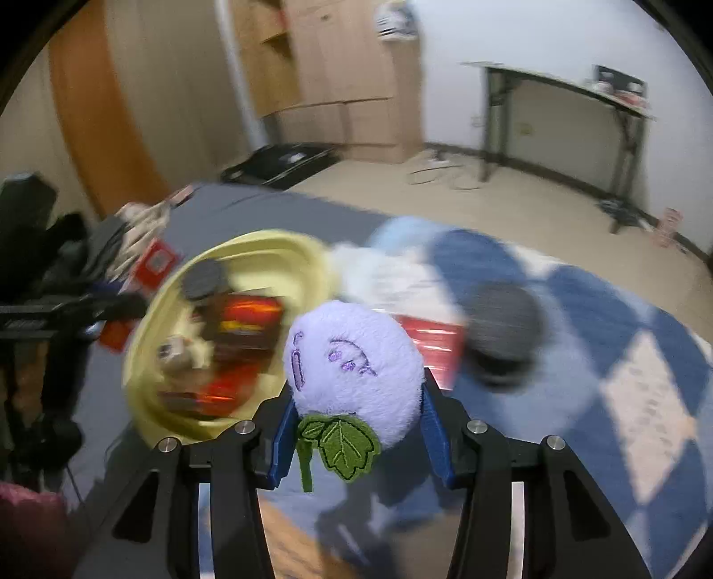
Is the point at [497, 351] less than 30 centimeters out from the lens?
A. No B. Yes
B. Yes
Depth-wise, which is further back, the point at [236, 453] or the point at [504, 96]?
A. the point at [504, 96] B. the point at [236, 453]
A. the point at [504, 96]
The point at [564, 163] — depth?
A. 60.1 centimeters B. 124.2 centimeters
B. 124.2 centimeters
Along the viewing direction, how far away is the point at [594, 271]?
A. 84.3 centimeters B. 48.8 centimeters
A. 84.3 centimeters
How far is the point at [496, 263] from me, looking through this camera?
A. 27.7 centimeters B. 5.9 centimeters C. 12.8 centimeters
A. 27.7 centimeters
